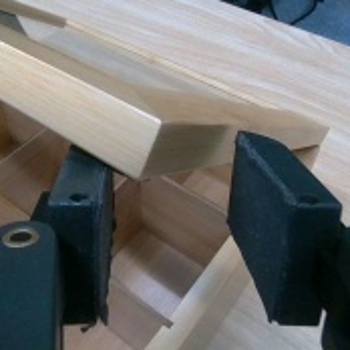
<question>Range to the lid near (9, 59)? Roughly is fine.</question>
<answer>approximately 10 centimeters</answer>
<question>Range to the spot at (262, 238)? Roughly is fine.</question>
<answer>approximately 9 centimeters</answer>
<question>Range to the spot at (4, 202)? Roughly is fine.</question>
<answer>approximately 24 centimeters</answer>
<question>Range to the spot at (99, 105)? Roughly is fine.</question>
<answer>approximately 9 centimeters</answer>
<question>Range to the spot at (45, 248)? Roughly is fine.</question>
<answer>approximately 7 centimeters</answer>
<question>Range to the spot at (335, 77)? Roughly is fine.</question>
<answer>approximately 45 centimeters</answer>
